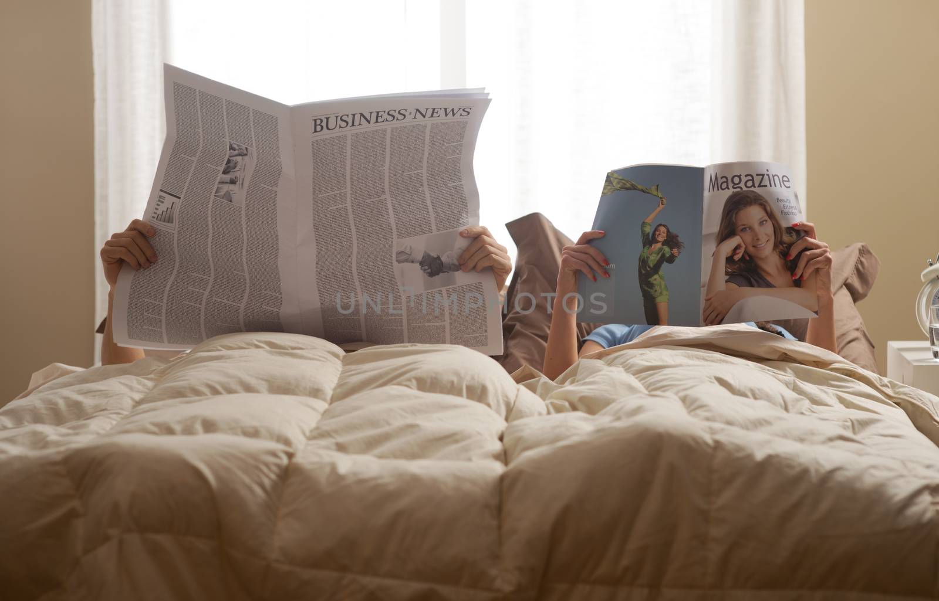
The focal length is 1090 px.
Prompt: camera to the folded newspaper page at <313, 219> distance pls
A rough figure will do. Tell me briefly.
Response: Approximately 1.8 metres.

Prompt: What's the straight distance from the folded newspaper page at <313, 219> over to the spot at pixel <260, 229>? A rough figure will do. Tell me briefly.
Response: Somewhere around 0.1 metres.

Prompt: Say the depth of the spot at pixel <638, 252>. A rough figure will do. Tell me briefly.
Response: Maybe 1.9 metres.

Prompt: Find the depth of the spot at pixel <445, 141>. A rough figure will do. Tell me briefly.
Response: It's about 1.8 metres away.

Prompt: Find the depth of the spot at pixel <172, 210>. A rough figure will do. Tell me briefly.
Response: Its depth is about 1.8 metres.

